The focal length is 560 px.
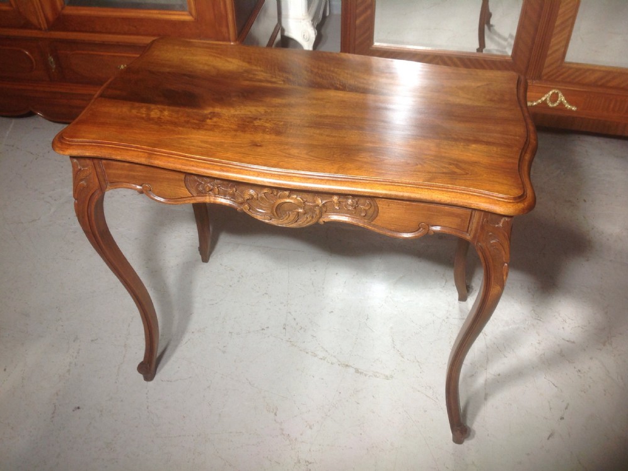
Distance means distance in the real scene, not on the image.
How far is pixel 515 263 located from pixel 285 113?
1083 mm

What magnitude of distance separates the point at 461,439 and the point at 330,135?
86cm

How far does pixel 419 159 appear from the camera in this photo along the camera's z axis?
113 cm

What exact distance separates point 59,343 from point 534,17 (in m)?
2.09

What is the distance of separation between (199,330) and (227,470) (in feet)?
1.51

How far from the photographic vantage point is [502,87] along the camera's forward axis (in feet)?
4.48

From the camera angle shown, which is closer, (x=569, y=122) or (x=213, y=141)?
(x=213, y=141)

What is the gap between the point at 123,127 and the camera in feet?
3.96

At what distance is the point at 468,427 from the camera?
150 cm

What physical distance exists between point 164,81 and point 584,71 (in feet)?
5.71

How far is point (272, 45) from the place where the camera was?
2.77m

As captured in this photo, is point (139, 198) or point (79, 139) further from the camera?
point (139, 198)

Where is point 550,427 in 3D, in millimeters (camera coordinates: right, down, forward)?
(631, 511, 1490)

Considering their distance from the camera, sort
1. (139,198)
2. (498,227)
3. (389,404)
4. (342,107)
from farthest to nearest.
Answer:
(139,198)
(389,404)
(342,107)
(498,227)

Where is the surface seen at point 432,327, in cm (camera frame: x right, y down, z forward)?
(37, 29, 174)

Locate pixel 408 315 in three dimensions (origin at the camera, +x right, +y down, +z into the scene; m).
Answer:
(0.30, 0.25, 1.77)

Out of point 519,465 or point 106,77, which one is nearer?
point 519,465

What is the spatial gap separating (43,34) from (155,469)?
180 centimetres

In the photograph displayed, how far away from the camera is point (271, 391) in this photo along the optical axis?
157cm

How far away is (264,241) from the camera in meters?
2.02

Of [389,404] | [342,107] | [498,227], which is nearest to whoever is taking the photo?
[498,227]

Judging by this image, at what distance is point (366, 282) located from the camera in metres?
1.87

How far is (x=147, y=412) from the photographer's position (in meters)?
1.53
